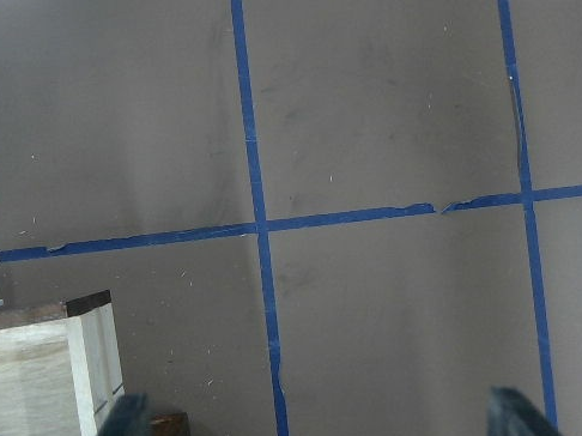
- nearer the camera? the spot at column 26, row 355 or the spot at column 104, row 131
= spot at column 26, row 355
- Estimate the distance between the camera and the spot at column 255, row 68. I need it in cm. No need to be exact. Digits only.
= 49
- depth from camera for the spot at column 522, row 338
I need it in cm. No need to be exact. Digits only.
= 50
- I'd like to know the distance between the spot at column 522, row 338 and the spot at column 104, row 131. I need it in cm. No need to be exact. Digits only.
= 41
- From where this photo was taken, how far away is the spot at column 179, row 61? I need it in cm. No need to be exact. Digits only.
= 48
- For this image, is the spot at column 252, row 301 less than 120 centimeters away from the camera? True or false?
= true
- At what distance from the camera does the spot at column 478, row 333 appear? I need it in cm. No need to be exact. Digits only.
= 50
